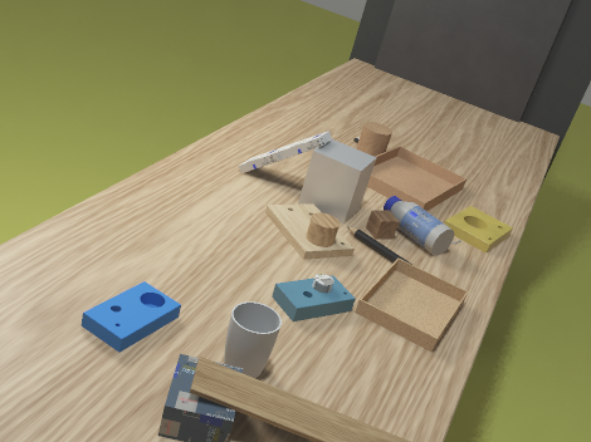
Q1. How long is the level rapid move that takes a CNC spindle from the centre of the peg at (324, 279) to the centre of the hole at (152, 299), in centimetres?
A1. around 22 cm

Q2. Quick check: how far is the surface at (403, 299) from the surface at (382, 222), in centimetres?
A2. around 15 cm

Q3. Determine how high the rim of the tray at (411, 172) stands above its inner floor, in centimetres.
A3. around 2 cm

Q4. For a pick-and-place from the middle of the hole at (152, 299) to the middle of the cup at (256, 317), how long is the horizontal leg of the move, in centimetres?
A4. around 12 cm

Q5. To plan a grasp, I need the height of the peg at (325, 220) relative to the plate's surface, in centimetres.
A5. around 3 cm

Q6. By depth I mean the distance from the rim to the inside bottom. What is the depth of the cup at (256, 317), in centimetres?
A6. around 6 cm

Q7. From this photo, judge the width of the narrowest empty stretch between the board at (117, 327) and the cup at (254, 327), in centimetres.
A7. around 7 cm

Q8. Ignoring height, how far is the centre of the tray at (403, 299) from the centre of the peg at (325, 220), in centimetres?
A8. around 16 cm

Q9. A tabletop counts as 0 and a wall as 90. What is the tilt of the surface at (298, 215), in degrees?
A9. around 1°

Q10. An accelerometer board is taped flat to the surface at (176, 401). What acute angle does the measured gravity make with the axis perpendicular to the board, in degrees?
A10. around 1°

